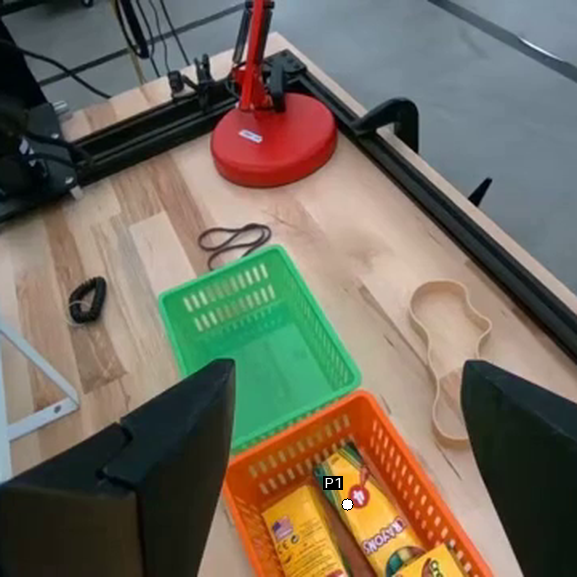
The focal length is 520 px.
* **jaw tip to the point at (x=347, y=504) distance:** 26 centimetres
